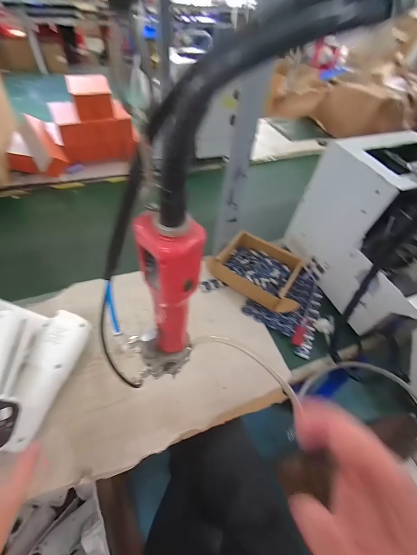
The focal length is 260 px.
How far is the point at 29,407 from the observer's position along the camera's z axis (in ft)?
1.172

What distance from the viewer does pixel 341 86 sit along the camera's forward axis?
1.037 meters

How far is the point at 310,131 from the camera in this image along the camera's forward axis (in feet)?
4.022

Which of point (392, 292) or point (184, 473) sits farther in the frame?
point (184, 473)

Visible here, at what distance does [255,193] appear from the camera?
1245 millimetres

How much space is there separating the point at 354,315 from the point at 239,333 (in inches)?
9.55

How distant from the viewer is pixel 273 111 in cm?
137.3

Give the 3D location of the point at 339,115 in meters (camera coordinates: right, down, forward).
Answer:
(0.517, -0.636, 1.063)

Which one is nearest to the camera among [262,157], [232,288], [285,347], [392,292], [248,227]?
[392,292]

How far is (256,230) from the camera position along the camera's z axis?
52.86 inches

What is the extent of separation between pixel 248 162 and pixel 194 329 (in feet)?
1.134

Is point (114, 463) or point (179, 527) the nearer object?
point (114, 463)

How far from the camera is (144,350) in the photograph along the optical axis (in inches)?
10.12

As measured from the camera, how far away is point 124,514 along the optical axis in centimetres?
70.7

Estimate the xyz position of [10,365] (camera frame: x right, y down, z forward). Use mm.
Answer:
(-282, 125, 350)

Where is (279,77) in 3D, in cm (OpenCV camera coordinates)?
(33.2, -93.0, 125.7)

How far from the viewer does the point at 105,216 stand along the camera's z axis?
85.2cm

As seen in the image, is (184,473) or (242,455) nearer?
(242,455)

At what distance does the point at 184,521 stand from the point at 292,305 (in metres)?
0.492

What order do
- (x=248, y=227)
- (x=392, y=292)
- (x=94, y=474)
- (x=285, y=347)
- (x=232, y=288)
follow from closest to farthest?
(x=94, y=474), (x=392, y=292), (x=285, y=347), (x=232, y=288), (x=248, y=227)

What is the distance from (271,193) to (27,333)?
1099mm

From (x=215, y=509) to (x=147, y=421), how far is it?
0.236m

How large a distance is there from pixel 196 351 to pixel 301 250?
1.168 feet
